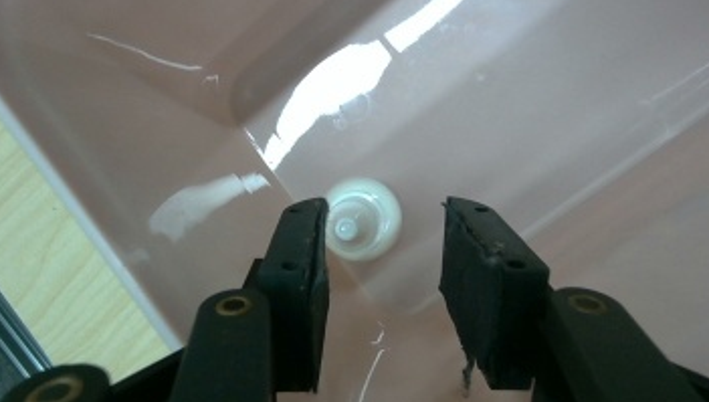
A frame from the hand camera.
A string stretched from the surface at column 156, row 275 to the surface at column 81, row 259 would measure one hundred seventy-two millimetres.
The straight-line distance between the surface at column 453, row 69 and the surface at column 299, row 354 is one hundred fifty-eight millimetres.
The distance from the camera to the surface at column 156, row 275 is ninety-four millimetres.
